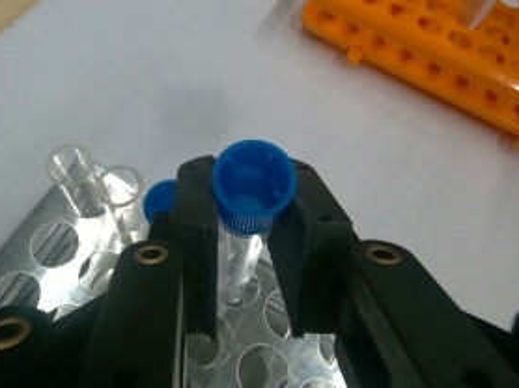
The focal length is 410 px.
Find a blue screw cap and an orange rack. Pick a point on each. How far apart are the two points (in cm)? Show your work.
Blue screw cap: pixel (252, 178), depth ≈ 9.9 cm
Orange rack: pixel (514, 69), depth ≈ 27.3 cm
Difference in the image plane ≈ 21.1 cm
Depth difference = 27.3 − 9.9 = 17.4 cm
Straight-line distance = √(difference in the image plane² + depth difference²) = √(21.1² + 17.4²) = 27.3 cm
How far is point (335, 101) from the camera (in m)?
0.30
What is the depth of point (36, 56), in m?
0.29
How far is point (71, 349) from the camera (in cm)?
6.1
